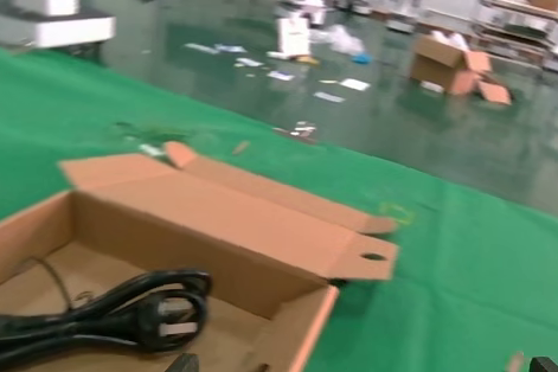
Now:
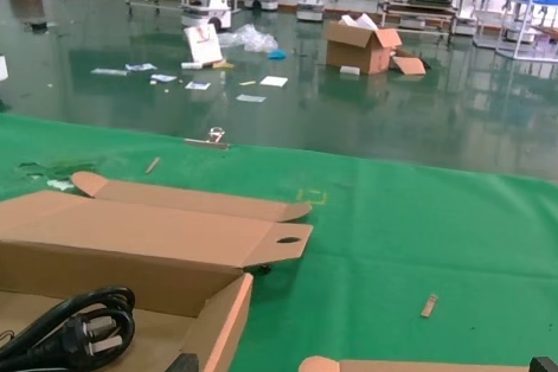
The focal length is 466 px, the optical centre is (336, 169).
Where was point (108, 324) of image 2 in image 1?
[184, 308]
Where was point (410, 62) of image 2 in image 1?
[494, 89]
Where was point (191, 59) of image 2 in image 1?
[278, 49]
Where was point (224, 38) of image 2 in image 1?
[313, 34]
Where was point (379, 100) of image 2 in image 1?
[455, 122]
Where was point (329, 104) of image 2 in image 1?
[405, 117]
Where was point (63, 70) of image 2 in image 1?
[159, 39]
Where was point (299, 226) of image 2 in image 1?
[383, 243]
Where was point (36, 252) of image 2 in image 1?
[124, 216]
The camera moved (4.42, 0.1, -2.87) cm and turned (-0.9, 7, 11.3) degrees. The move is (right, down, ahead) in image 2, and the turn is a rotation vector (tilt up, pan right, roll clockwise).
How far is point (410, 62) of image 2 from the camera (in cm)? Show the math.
In image 1: (494, 89)
Lens distortion: small
Corrected for the turn = (494, 89) rotated by (0.9, -7, -11.3) degrees = (415, 61)
Shift in x = 415 − 410 = 5 px, too small to triangulate
Estimated depth ≈ 436.4 cm
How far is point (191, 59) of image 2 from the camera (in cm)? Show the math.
In image 1: (278, 49)
Lens distortion: small
Corrected for the turn = (278, 49) rotated by (0.9, -7, -11.3) degrees = (195, 58)
Shift in x = 195 − 191 = 4 px, too small to triangulate
Estimated depth ≈ 401.1 cm
